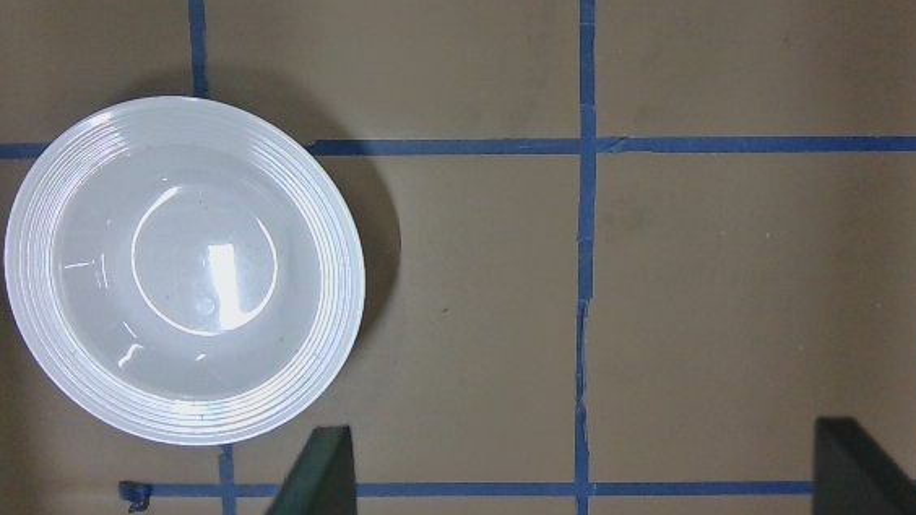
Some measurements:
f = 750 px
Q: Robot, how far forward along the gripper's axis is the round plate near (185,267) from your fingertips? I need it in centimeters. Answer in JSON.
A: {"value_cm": 32.9}
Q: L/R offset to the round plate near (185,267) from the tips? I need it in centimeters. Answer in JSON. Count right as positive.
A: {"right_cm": -23.3}
